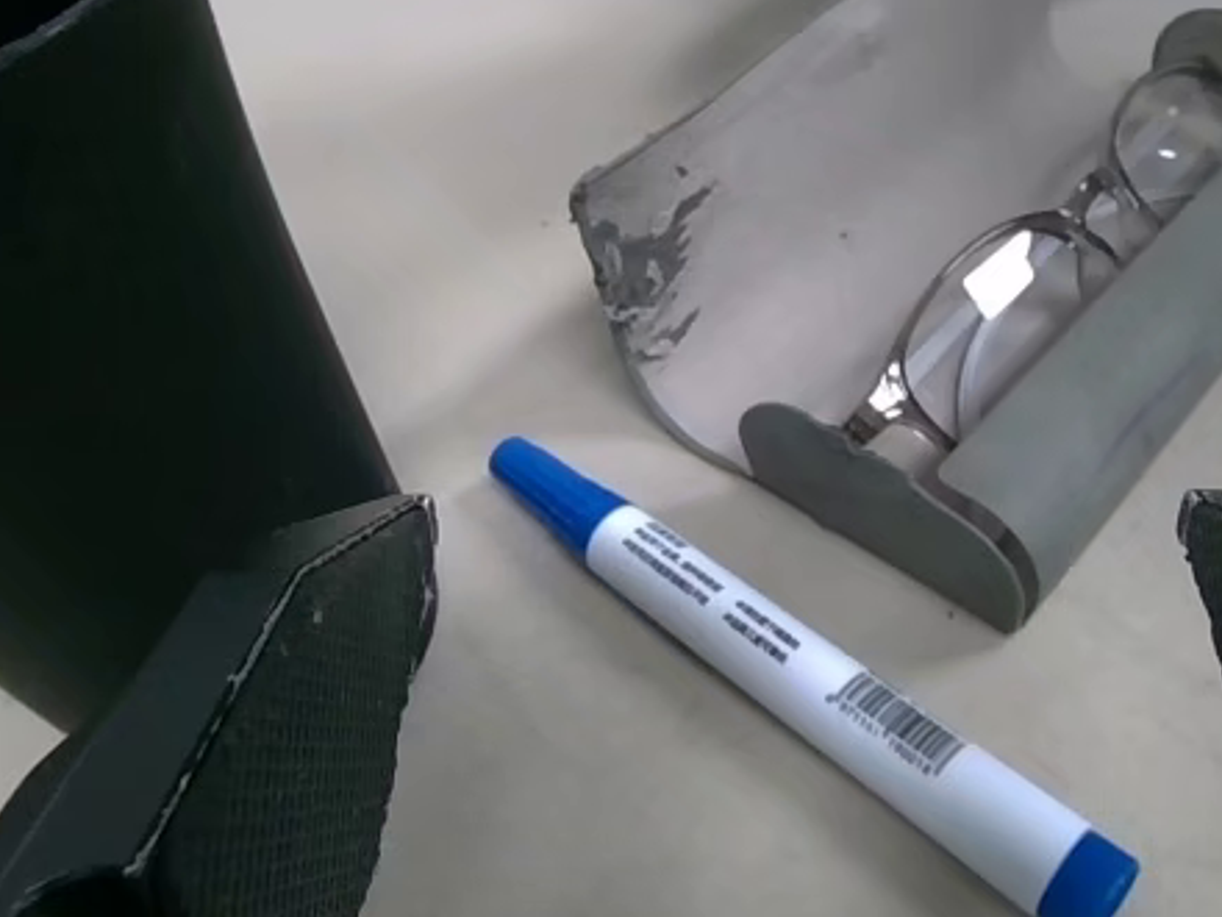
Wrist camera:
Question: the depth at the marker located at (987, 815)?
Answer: 14.2 cm.

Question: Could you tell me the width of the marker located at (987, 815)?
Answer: 1.3 cm.

